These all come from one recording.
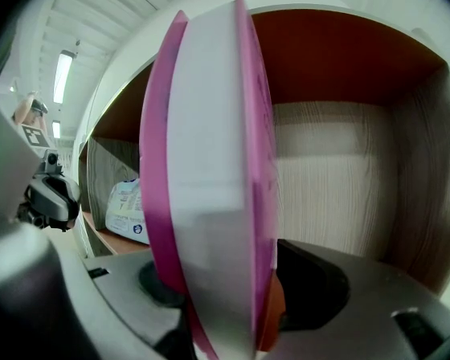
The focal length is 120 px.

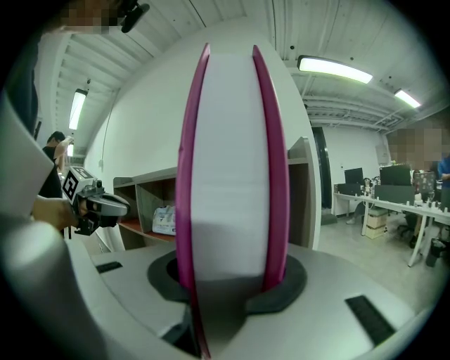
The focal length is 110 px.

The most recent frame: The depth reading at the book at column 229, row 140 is 63 millimeters.
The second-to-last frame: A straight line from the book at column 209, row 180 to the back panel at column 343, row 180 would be 182 millimeters long.
